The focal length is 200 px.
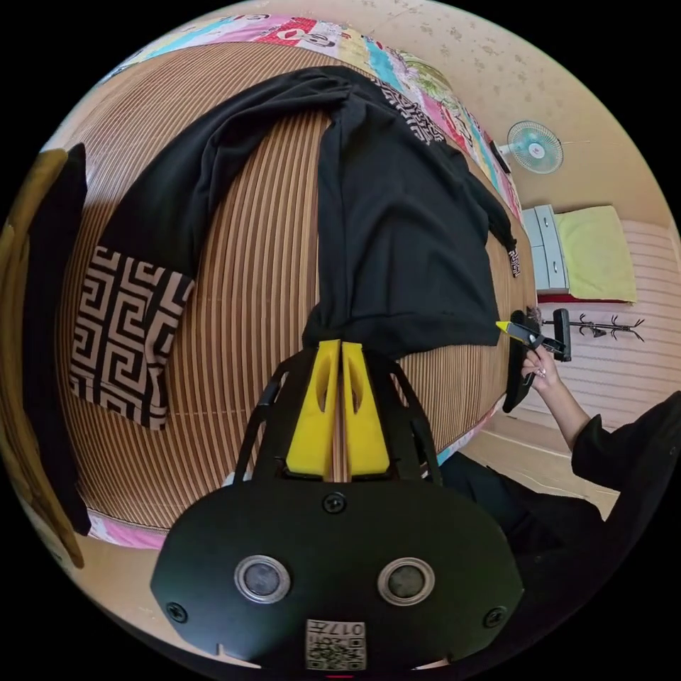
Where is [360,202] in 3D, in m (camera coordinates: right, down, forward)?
(0.020, -0.175, 0.204)

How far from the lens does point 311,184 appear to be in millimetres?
176

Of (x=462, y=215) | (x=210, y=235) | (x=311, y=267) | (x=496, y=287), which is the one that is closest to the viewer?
(x=210, y=235)

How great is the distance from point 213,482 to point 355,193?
0.355 metres

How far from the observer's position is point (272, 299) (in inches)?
6.63

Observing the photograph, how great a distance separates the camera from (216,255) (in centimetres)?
13.8

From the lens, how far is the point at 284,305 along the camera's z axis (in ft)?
0.569

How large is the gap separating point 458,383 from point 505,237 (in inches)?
22.11

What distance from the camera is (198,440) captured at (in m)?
0.139

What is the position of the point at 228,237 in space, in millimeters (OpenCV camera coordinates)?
(-102, -97, 142)

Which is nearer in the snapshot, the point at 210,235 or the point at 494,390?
the point at 210,235

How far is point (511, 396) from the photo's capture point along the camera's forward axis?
0.580 meters

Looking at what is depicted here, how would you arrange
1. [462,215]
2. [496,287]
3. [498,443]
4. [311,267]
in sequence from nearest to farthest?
[311,267], [462,215], [496,287], [498,443]

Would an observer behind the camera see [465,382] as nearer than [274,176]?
No

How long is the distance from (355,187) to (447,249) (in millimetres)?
189

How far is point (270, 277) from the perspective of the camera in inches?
6.51

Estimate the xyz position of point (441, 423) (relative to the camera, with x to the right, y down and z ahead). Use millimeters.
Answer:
(180, 141, 328)

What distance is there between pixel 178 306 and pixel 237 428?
115 mm

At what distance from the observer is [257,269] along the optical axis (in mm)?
158

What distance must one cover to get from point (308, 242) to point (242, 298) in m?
0.084

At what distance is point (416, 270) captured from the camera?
25.5cm

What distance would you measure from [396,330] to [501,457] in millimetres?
1762

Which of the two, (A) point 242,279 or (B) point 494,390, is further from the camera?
(B) point 494,390
